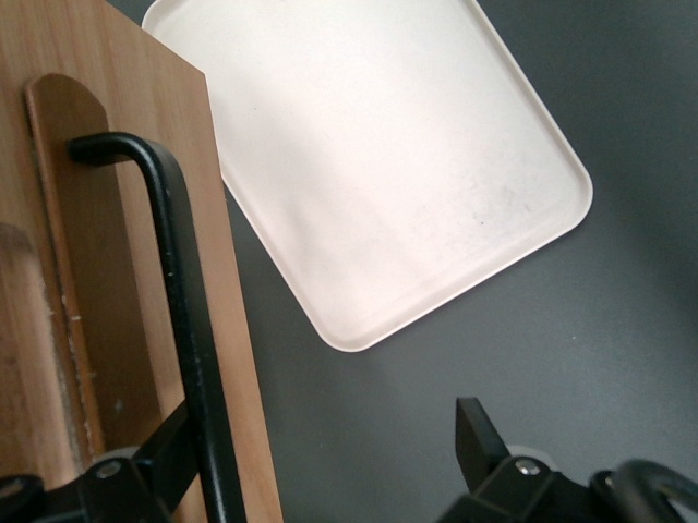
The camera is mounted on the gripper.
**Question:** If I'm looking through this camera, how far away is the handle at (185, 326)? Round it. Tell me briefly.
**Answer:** Approximately 13cm.

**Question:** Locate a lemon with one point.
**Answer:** I'd need a view that shows the lemon, and this one doesn't.

